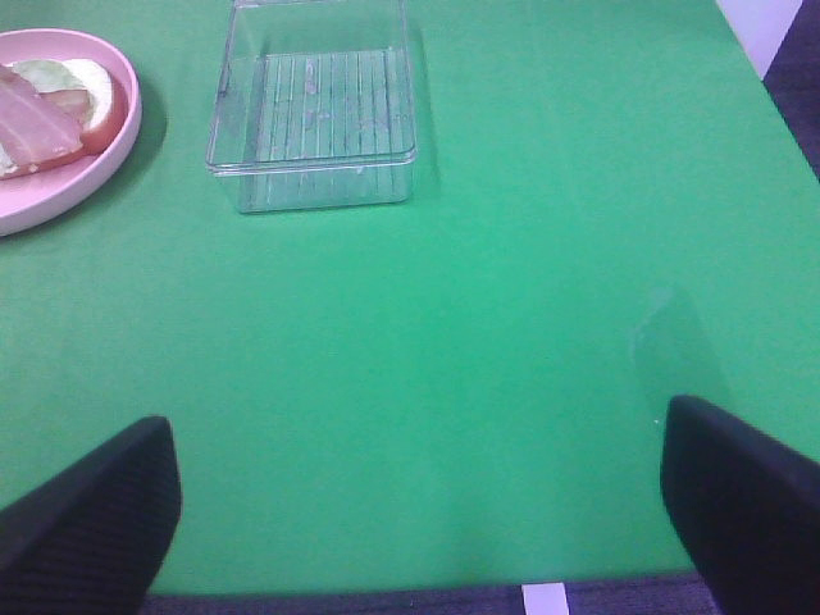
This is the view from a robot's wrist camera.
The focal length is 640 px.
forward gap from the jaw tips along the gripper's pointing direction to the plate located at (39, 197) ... 33.8 cm
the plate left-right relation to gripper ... left
